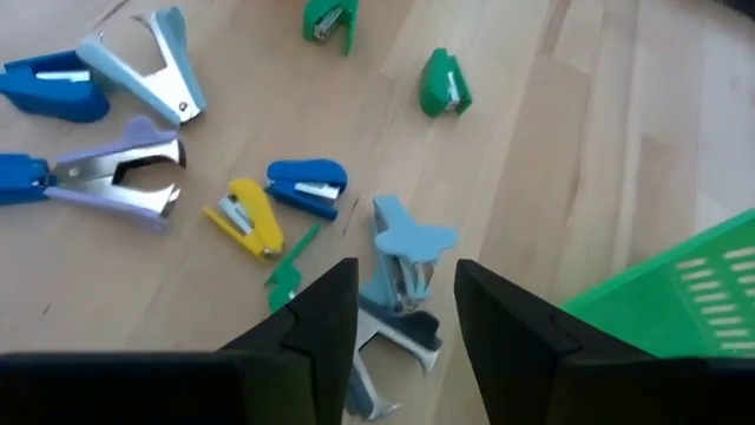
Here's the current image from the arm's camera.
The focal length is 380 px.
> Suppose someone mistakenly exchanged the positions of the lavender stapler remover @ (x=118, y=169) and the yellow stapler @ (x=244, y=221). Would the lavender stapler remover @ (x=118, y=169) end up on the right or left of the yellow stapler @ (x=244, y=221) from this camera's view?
Right
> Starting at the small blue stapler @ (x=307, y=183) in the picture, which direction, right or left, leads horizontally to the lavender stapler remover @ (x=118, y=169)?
Left
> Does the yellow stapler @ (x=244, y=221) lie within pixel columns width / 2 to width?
No
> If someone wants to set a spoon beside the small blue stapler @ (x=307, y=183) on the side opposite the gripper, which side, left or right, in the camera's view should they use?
Left
